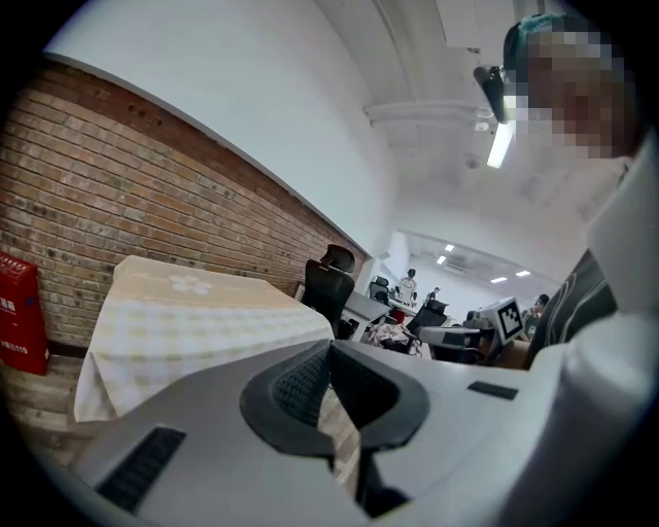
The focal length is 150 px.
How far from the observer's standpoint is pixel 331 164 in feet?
4.12

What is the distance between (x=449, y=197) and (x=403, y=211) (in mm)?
964

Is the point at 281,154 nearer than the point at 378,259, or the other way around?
the point at 281,154

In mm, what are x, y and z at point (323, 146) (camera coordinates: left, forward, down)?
(43, 1122, -979)

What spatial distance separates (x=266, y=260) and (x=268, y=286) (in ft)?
1.08

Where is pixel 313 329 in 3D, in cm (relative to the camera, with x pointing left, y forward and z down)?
(6.6, 63.9, 28.5)

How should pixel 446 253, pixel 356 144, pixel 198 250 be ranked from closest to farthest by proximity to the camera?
pixel 198 250
pixel 356 144
pixel 446 253

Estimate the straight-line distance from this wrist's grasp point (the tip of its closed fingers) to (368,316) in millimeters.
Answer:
1213

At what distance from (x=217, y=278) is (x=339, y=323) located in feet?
3.54

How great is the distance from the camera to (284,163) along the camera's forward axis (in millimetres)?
921

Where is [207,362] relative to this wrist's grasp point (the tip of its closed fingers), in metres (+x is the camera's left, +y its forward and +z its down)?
(0.300, 0.170, 0.185)

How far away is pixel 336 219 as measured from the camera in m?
1.59

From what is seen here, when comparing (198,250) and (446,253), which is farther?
(446,253)

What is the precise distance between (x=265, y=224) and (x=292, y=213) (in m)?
0.28

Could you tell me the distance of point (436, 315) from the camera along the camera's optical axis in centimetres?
178.7

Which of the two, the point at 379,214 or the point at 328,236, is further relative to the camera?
the point at 379,214

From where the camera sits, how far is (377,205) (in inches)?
91.60

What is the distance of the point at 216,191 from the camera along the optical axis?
764 mm

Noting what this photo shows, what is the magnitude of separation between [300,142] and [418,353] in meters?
2.38

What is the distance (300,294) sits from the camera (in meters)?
1.59

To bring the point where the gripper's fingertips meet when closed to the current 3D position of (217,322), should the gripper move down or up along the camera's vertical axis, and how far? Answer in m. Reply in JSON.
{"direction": "down", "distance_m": 0.124}

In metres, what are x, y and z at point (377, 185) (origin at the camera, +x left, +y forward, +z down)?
(-0.721, 2.126, -1.164)

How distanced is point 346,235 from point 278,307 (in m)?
1.41

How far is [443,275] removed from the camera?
541.0 centimetres

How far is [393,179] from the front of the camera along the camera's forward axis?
8.615 ft

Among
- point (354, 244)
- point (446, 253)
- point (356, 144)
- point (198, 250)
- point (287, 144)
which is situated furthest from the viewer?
point (446, 253)

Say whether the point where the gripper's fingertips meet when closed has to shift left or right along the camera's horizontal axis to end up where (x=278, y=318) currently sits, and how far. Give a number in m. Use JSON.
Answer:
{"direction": "left", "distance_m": 0.214}
